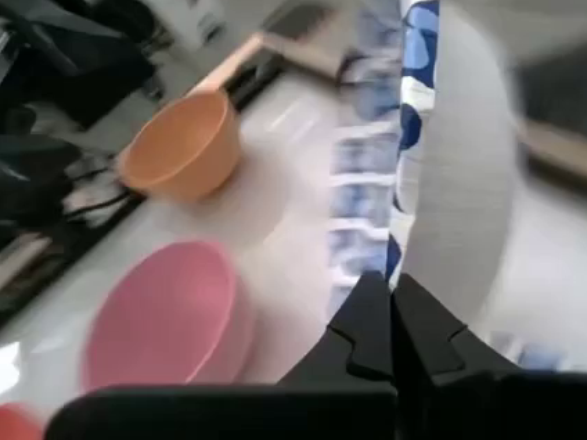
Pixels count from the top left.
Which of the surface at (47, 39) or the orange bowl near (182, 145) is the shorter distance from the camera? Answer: the surface at (47, 39)
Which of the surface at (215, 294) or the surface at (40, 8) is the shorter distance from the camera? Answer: the surface at (40, 8)
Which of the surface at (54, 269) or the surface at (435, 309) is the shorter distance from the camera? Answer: the surface at (435, 309)
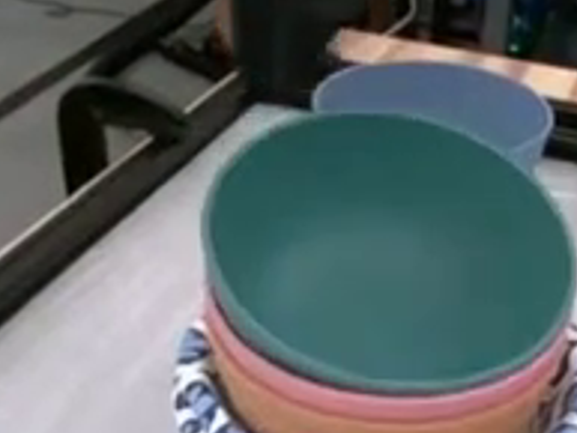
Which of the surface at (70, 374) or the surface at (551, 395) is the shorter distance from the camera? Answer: the surface at (551, 395)
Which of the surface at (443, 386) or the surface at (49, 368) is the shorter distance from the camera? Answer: the surface at (443, 386)
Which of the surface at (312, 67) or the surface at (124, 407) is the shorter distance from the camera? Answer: the surface at (312, 67)
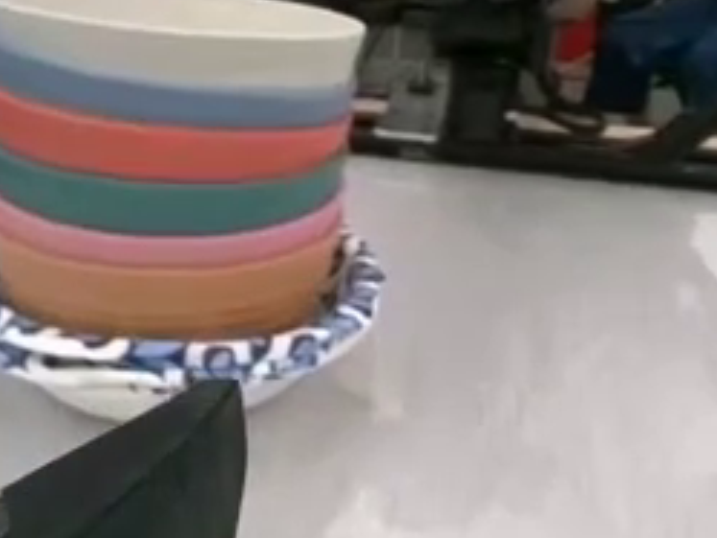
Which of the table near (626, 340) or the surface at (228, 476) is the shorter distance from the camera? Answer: the surface at (228, 476)
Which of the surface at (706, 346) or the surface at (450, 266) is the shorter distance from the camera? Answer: the surface at (706, 346)
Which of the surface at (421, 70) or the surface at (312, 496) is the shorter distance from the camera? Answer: the surface at (312, 496)
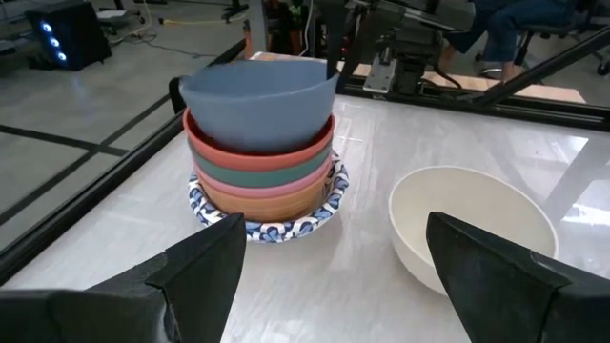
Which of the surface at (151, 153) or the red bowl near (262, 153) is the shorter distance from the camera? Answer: the red bowl near (262, 153)
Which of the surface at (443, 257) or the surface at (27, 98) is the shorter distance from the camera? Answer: the surface at (443, 257)
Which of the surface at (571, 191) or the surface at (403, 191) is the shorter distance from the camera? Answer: the surface at (403, 191)
